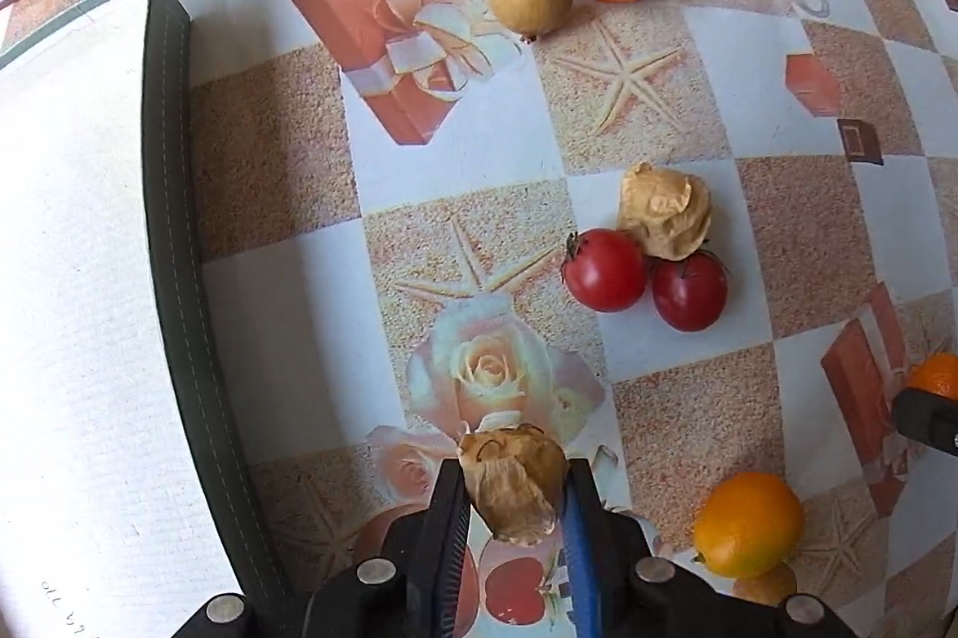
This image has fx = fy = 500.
- Laying a cloth over one half of the frame, left or right, which half leaves the orange seen at (x=750, y=524) uncovered?
= left
- If you cut out the orange seen at (x=750, y=524) and the dry brown husk fruit seen at (x=513, y=484) and pasted them in a row keeping their left-to-right order, which would be leftmost, the orange seen at (x=750, y=524) or the dry brown husk fruit seen at (x=513, y=484)?
= the dry brown husk fruit
- Printing this photo line by line beginning at the top, would the dry brown husk fruit seen at (x=513, y=484) start printing earlier than the brown round fruit seen at (x=528, y=0)?
= no
